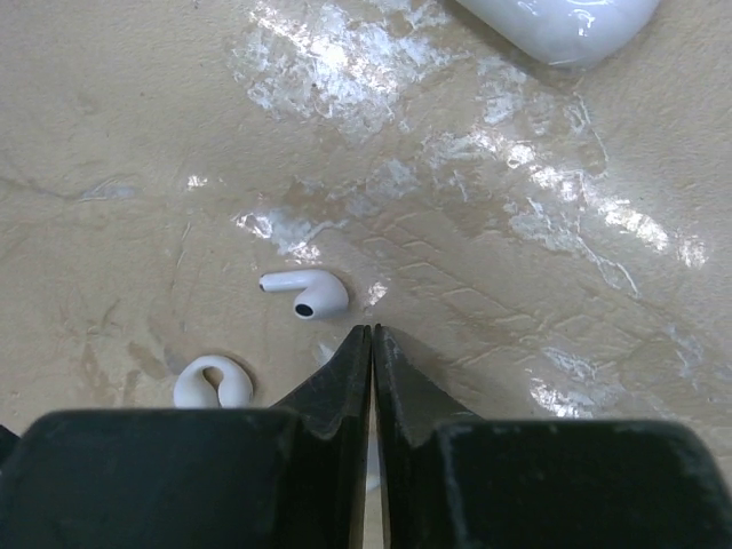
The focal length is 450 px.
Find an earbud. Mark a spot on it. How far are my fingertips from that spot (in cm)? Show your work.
Where the fingertips would meet: pixel (370, 335), depth ≈ 14.9 cm
Earbud: pixel (324, 297), depth ≈ 14.9 cm
Ahead = object depth − fingertip depth = 14.9 − 14.9 = 0.0 cm
Right of the fingertips ≈ -1.5 cm
Down from the fingertips ≈ -1.2 cm
Total distance = √(ahead² + right² + down²) = √(0.0² + (-1.5)² + (-1.2)²) = 1.9 cm
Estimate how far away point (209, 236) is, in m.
0.159
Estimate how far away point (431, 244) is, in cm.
14.5
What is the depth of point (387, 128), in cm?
14.1
